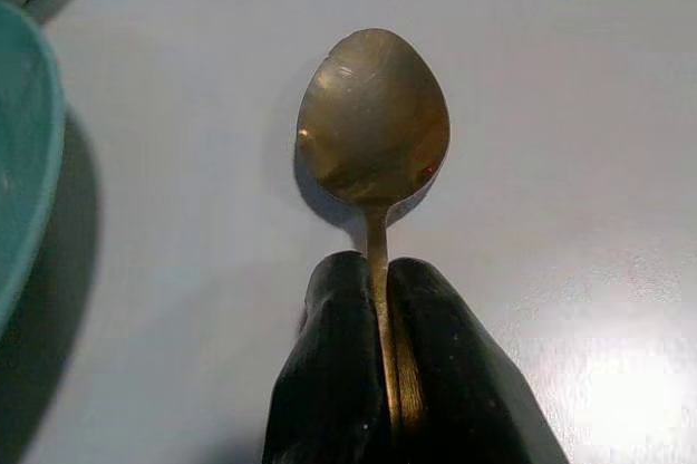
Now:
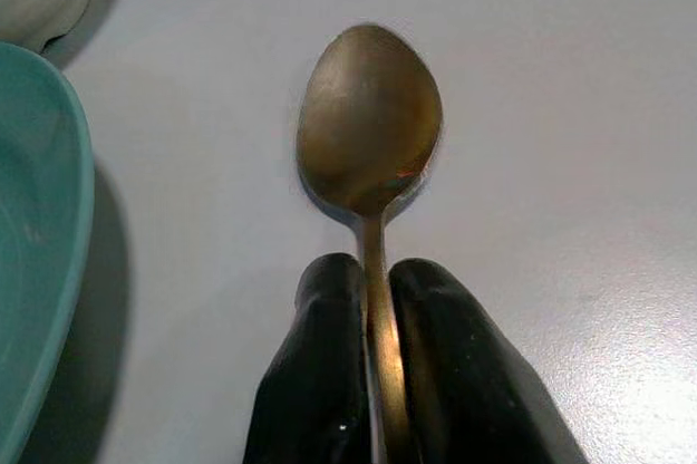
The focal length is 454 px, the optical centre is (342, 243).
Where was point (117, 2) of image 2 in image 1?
out of view
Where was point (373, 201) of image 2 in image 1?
moved
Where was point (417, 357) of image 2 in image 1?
on the gripper
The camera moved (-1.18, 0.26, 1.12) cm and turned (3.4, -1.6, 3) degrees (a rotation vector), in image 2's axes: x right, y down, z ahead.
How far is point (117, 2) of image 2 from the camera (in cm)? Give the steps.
Match in image 1: out of view, so can't triangulate
Estimated depth ≈ 19.2 cm
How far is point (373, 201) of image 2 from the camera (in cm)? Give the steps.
Match in image 1: it moved, so can't triangulate
Estimated depth ≈ 11.7 cm
